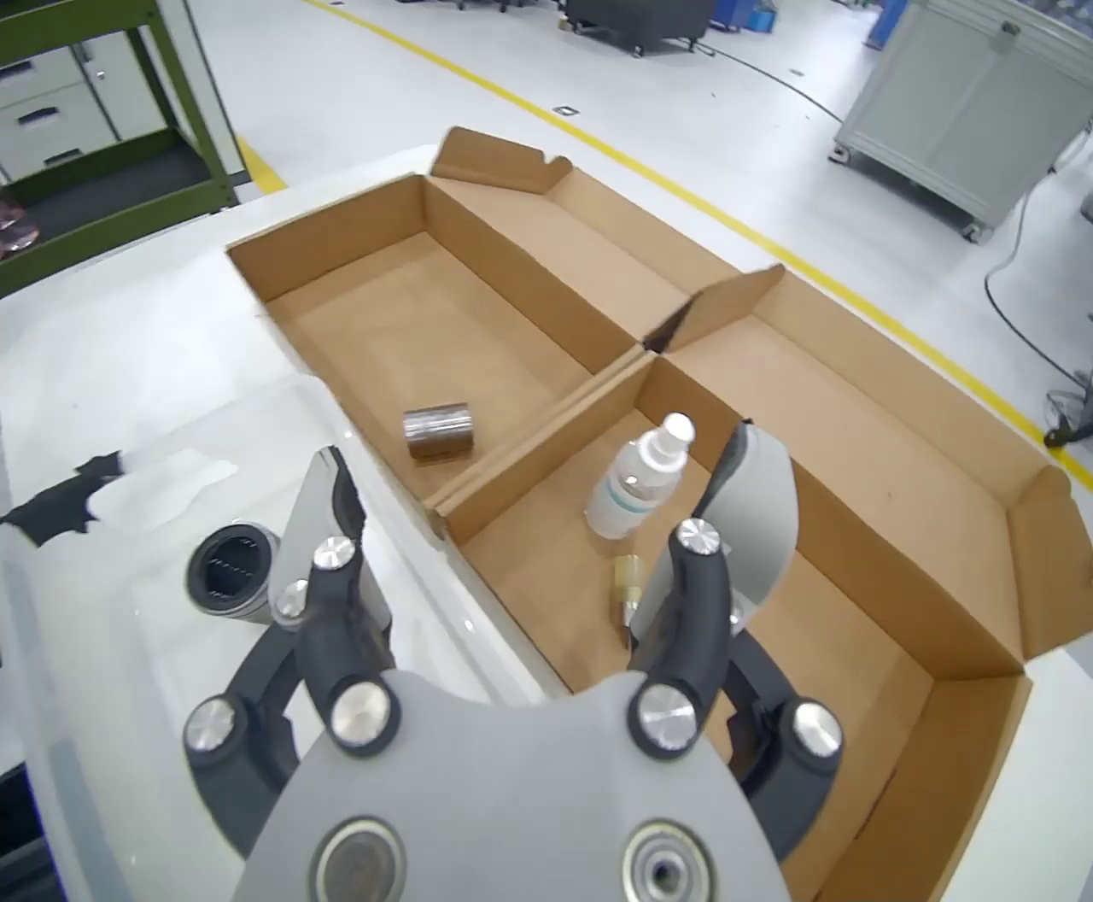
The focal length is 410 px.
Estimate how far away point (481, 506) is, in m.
0.277
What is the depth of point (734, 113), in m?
2.150
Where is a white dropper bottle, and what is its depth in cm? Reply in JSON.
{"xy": [643, 477], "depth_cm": 22.3}
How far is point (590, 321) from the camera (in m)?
0.350
